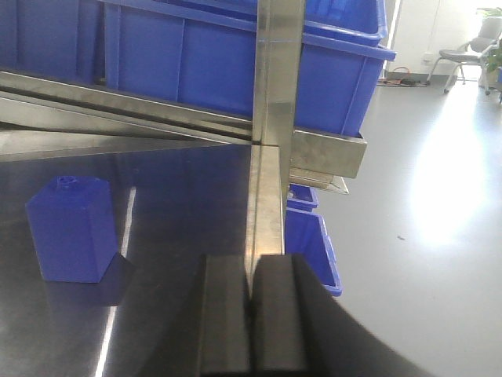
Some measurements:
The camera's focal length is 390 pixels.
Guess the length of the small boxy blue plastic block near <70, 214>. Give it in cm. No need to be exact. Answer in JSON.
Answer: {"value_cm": 9}
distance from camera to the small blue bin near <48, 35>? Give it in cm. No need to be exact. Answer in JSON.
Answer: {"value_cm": 75}
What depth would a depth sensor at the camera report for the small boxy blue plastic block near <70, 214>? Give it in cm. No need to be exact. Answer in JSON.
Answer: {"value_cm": 29}
